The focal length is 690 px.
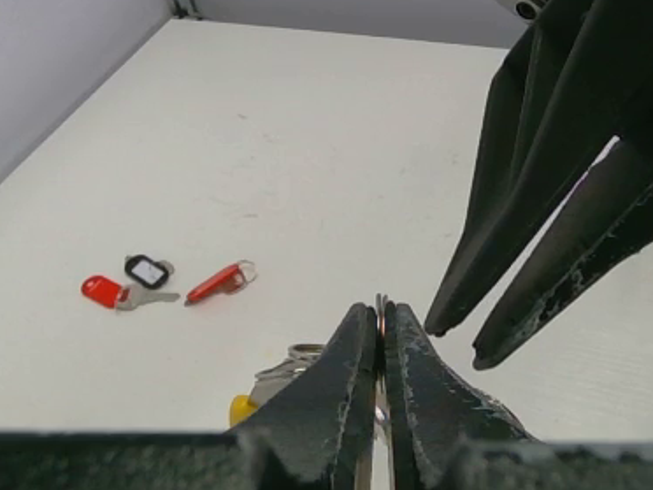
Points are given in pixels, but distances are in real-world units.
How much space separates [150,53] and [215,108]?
165 millimetres

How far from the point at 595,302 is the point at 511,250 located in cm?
37.4

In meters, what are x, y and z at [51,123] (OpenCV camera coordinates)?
(-0.304, -0.135, 0.788)

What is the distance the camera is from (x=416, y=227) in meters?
0.569

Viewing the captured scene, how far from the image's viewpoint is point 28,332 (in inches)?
22.80

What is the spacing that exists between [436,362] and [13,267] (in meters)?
0.606

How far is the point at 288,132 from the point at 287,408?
2.022ft

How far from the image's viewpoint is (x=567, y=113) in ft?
0.429

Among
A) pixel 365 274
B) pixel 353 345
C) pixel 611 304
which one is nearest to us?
pixel 353 345

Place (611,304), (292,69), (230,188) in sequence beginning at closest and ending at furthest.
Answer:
(611,304), (230,188), (292,69)

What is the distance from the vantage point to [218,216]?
628 millimetres

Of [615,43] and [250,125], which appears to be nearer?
[615,43]

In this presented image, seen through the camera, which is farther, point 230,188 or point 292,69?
point 292,69

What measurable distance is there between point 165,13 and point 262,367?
1.978 ft

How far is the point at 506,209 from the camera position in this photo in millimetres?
146

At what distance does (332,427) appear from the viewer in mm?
81

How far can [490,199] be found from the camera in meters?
0.170

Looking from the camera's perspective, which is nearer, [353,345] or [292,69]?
[353,345]

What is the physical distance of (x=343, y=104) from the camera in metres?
0.704

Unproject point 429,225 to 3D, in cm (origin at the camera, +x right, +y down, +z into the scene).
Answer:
(8.6, -1.6, 56.8)

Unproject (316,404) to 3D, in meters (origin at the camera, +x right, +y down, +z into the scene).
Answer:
(-0.001, 0.020, 0.089)

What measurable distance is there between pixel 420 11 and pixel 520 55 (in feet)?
2.167

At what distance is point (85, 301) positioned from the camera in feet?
1.938
